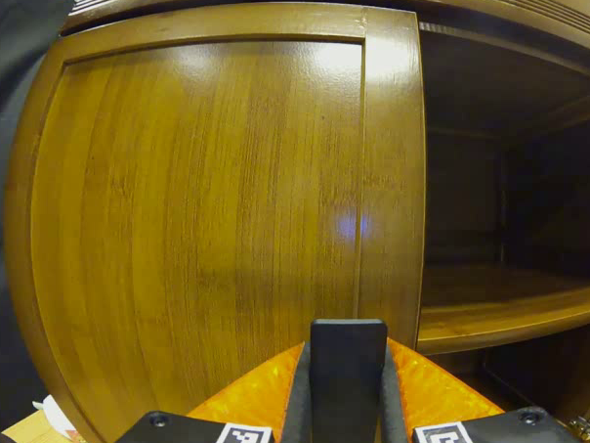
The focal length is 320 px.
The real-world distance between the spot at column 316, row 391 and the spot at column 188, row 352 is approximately 80 millimeters.
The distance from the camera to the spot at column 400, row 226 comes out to 147 millimeters.
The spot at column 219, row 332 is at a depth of 154 millimeters.
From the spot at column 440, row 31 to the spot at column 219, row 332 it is 246 millimeters.
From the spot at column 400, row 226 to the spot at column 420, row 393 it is 90 millimeters.
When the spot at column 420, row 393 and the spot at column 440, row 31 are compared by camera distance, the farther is the spot at column 440, row 31.
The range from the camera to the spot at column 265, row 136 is 150 millimeters.
